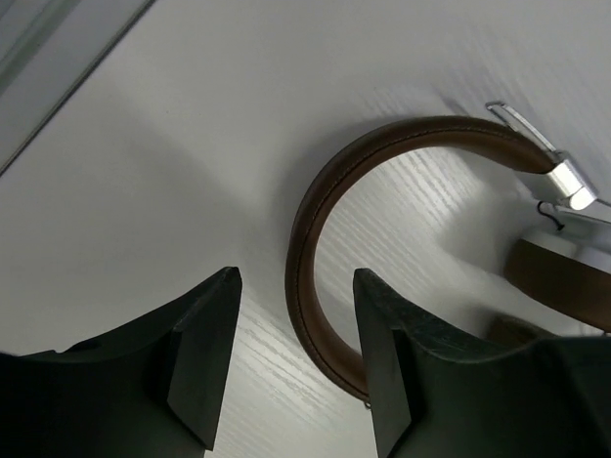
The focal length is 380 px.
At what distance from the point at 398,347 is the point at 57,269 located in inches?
7.14

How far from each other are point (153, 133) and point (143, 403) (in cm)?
14.0

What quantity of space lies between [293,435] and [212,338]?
0.511ft

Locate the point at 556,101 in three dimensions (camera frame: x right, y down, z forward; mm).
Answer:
(132, -67, 198)

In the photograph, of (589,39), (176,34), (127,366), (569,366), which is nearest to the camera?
(569,366)

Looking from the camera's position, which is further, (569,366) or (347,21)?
(347,21)

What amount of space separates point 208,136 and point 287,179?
43 mm

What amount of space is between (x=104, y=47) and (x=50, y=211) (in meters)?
0.080

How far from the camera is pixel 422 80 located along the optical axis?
187mm

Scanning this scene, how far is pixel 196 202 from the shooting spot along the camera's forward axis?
0.189m

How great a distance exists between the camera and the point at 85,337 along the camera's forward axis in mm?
199

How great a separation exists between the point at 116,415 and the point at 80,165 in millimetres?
151

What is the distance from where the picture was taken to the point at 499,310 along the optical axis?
0.746ft

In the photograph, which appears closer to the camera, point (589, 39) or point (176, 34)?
point (176, 34)

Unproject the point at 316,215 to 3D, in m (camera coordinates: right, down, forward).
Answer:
(0.005, -0.006, 0.172)

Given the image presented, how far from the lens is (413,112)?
0.190 metres

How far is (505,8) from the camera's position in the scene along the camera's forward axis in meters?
0.183

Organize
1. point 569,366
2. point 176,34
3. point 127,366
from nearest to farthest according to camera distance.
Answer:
point 569,366, point 127,366, point 176,34

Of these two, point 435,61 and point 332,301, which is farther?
point 332,301

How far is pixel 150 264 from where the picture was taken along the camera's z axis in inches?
7.62

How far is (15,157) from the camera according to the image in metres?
0.174

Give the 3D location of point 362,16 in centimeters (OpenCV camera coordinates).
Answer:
(2.6, -9.8, 17.6)

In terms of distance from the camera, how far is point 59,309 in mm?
194
